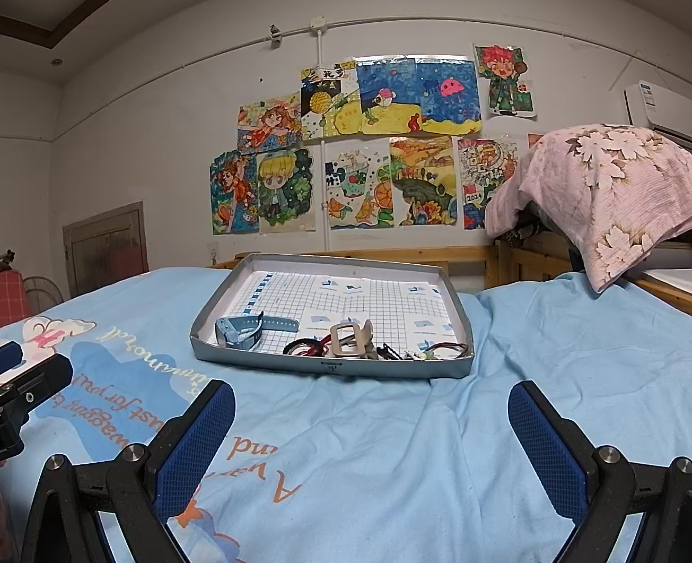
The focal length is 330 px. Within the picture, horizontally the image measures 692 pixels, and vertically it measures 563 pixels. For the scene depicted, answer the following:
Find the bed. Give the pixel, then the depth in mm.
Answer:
(420,462), 200 mm

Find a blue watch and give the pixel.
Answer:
(239, 331)

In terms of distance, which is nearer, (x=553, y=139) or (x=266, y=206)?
(x=553, y=139)

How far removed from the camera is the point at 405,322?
0.46 metres

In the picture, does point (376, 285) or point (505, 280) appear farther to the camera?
point (505, 280)

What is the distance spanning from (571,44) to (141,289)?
1.89 meters

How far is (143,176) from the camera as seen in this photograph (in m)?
1.44

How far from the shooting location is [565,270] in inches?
27.80

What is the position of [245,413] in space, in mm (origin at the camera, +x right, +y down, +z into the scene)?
(-102, 130, 294)

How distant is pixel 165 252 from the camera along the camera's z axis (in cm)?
149.5

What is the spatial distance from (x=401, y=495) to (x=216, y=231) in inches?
57.07

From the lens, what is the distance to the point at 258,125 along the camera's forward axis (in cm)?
129.9

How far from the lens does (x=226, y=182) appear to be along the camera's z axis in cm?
137.0

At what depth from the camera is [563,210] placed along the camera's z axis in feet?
1.80

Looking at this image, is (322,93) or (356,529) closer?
(356,529)

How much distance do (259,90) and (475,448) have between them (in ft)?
5.04

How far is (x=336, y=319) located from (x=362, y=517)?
319 mm

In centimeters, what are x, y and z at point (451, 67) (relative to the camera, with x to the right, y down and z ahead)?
(42.8, -91.3, 111.4)

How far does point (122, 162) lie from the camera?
145.5 centimetres

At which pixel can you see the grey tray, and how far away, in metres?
(332, 364), 0.359 metres
